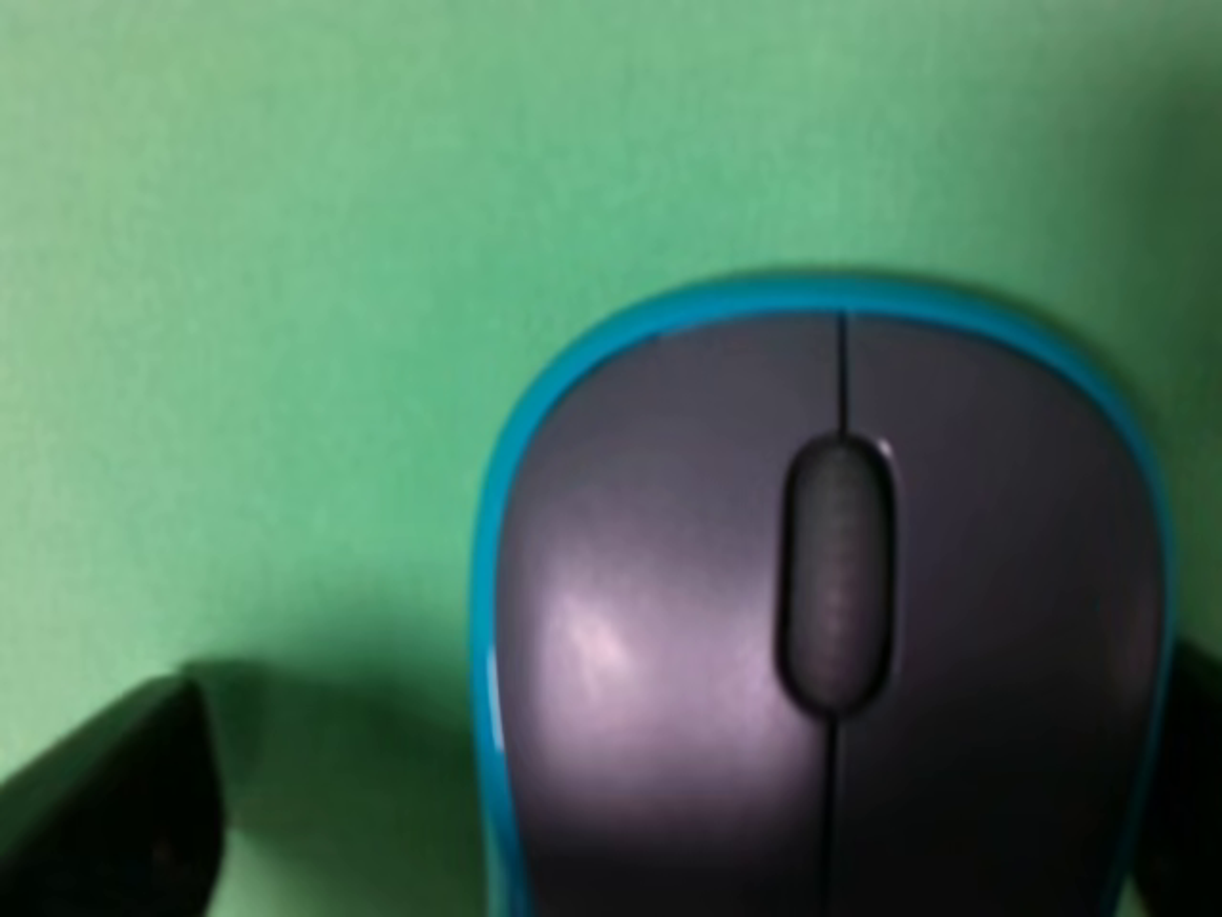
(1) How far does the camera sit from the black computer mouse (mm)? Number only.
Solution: 91
